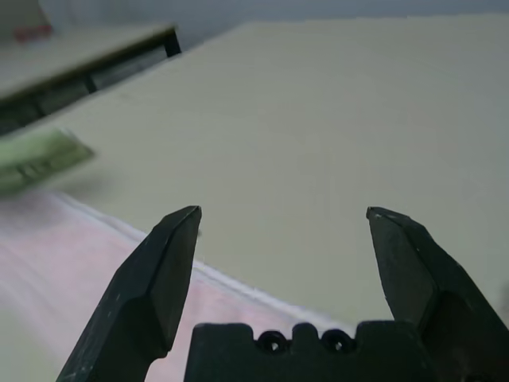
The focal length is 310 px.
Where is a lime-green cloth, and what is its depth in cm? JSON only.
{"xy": [34, 155], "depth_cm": 46.6}
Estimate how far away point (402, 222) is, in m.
0.100
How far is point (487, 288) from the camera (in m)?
0.227
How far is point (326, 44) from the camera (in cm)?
77.1
